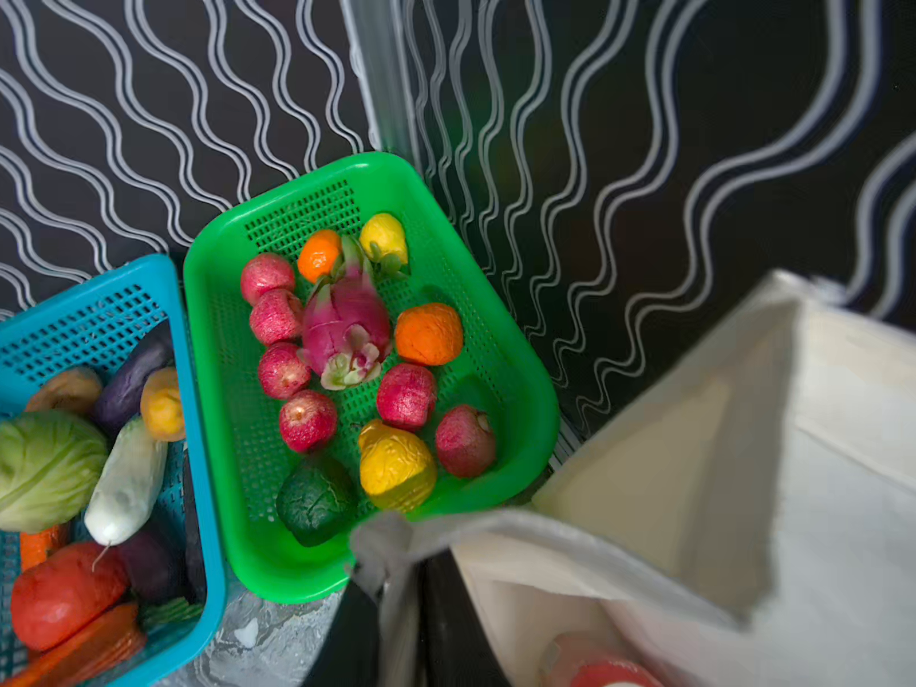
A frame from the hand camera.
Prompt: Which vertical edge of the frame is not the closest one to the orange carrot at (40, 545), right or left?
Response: right

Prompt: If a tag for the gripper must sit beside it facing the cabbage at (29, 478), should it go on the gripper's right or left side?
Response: left

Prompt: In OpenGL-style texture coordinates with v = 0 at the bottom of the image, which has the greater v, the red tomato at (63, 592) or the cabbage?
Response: the cabbage

